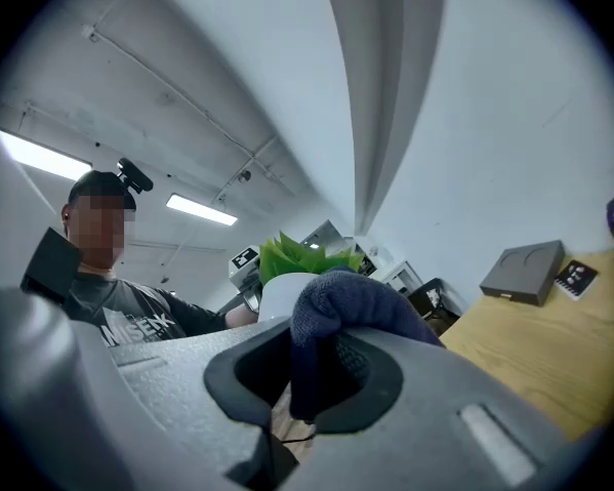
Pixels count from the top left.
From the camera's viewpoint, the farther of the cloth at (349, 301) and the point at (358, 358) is the cloth at (349, 301).
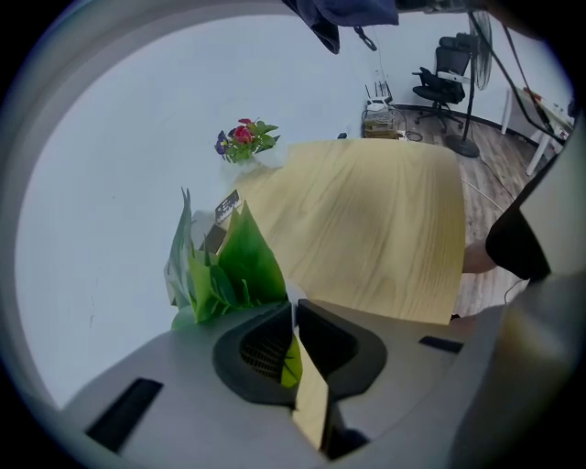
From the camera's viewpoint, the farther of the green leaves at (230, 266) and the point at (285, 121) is the point at (285, 121).
